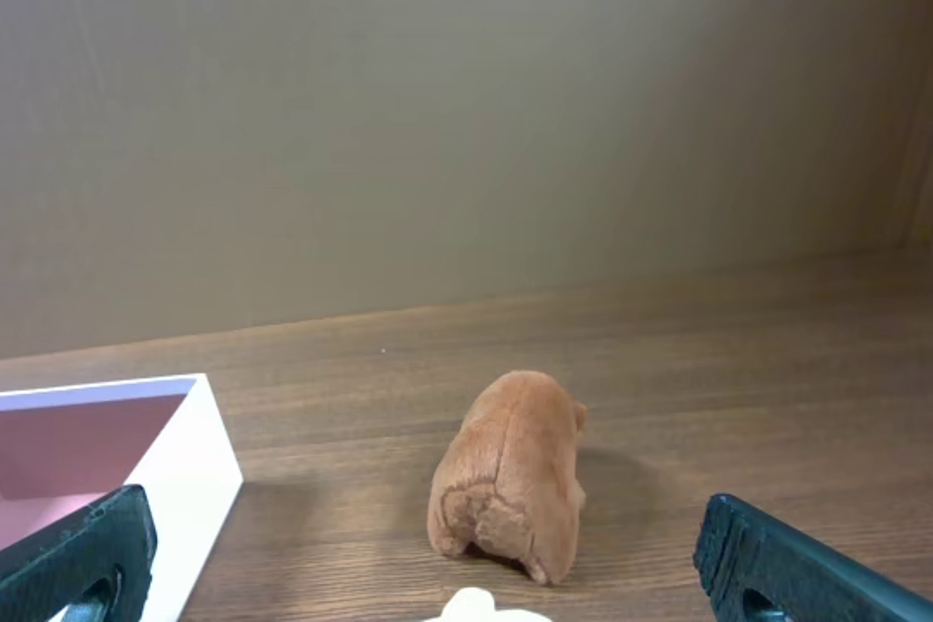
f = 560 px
Q1. What is the remaining forward travel for the fingers to reach the tan plush toy? (in centimeters)
A1. 14.0 cm.

Q2. If the gripper were to line up with the tan plush toy, would it shift left or right?
A2. Right.

